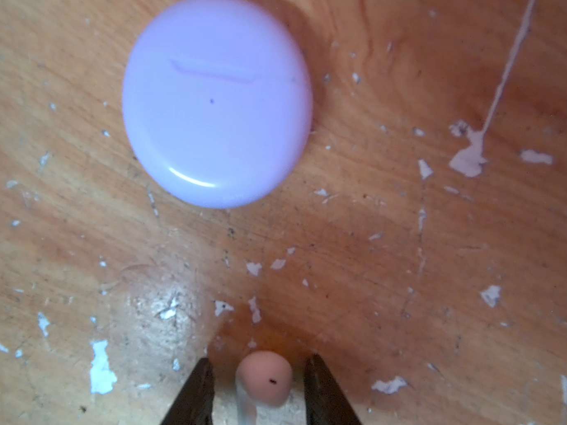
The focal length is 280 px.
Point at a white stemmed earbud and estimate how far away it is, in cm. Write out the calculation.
Pixel: (264, 374)
Endpoints: (236, 396), (289, 393)
Size in pixels = sqrt((289 - 236)^2 + (396 - 393)^2) = 53 px
Actual size ≈ 1.8 cm
Distance = focal length * actual size / size in pixels = 280 * 1.8 / 53 = 9.5 cm
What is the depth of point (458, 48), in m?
0.083
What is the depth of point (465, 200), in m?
0.089
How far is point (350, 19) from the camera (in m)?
0.082
